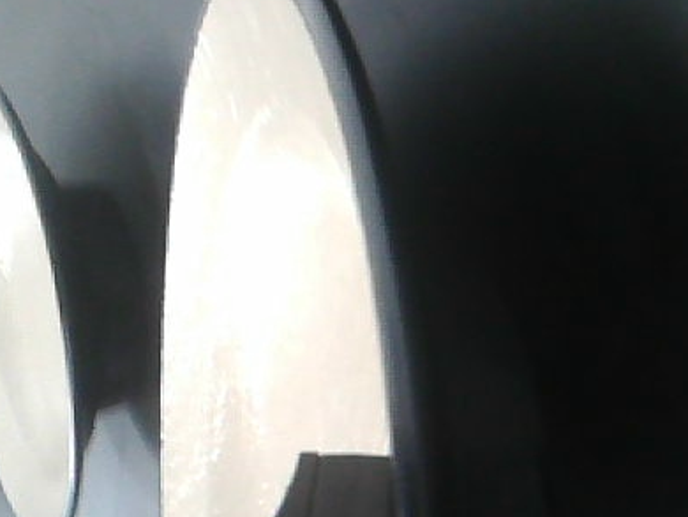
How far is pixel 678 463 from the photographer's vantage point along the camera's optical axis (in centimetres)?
16.2

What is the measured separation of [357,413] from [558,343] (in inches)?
1.81

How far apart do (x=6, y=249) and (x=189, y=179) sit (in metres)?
0.22

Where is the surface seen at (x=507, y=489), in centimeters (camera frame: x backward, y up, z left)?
(-8.7, -2.4, -1.7)

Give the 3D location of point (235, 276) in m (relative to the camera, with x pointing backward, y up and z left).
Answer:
(-0.224, -0.005, 0.027)

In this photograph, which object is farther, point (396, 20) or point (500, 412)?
point (396, 20)

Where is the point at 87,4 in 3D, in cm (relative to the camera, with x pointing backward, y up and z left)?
(-43.1, 11.9, 11.9)

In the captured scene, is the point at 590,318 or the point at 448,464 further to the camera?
the point at 590,318

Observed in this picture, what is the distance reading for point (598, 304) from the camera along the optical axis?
0.17m

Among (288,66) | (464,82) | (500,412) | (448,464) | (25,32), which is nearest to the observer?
(448,464)

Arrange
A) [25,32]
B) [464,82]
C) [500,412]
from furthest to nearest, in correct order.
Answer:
[25,32]
[464,82]
[500,412]

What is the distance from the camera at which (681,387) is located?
0.520 ft

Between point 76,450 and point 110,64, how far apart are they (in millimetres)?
180

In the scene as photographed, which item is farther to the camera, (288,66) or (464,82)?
(464,82)

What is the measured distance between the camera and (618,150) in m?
0.17

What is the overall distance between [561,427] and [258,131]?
0.09m

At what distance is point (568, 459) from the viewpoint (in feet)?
0.55

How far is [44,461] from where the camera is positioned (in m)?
0.40

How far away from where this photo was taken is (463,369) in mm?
183

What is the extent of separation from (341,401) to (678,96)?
0.301ft

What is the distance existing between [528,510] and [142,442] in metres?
0.36

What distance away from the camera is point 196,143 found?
0.21 m

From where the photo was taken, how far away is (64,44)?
470 mm
